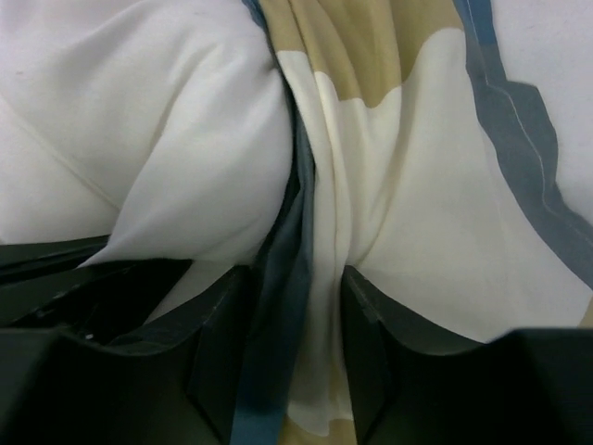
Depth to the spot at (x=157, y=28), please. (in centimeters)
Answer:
12 centimeters
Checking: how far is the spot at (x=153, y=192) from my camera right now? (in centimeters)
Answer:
11 centimeters
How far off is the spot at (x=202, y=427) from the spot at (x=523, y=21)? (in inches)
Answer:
10 inches
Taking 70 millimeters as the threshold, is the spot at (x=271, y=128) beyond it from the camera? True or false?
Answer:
True
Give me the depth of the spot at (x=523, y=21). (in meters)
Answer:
0.21 meters
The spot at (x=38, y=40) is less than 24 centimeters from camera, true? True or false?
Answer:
True
